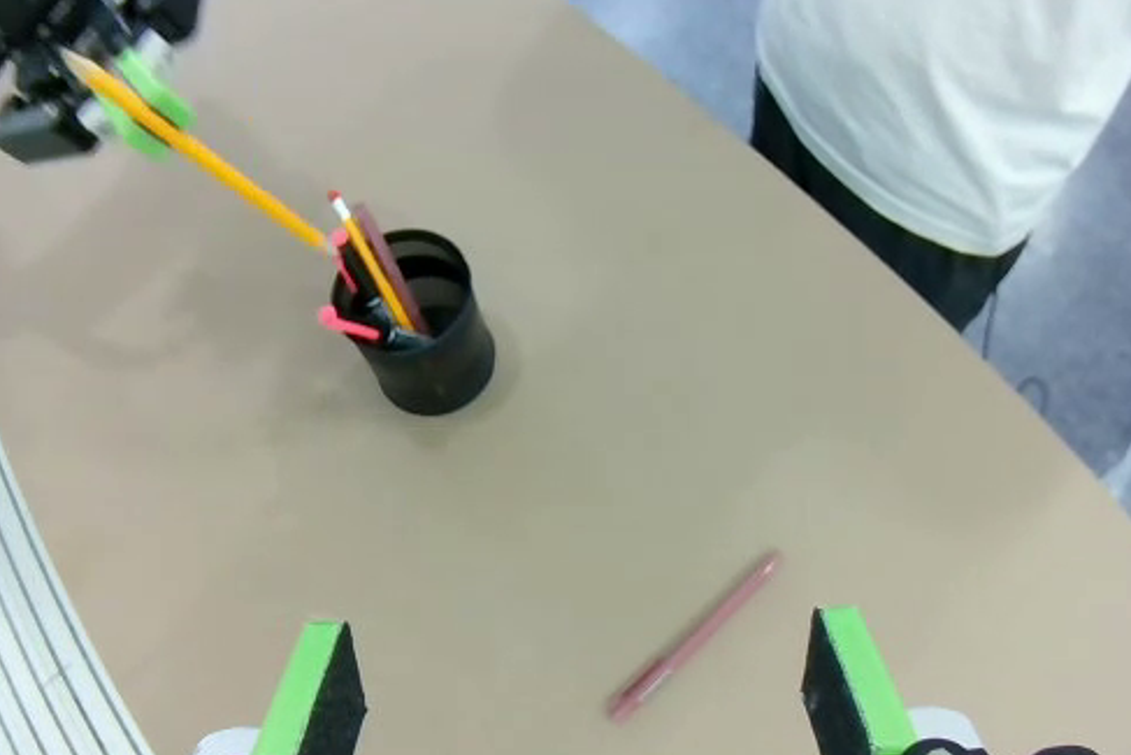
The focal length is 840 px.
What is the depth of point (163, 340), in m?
0.586
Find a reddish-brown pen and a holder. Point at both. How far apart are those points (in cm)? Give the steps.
Reddish-brown pen: at (697, 633), depth ≈ 48.1 cm
Holder: at (433, 354), depth ≈ 47.6 cm
Offset across the image ≈ 22.4 cm
Depth offset = 48.1 - 47.6 = 0.5 cm
Distance = √(offset across the image² + depth offset²) = √(22.4² + 0.5²) = 22.4 cm
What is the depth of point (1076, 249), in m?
1.582
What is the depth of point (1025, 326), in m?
1.529
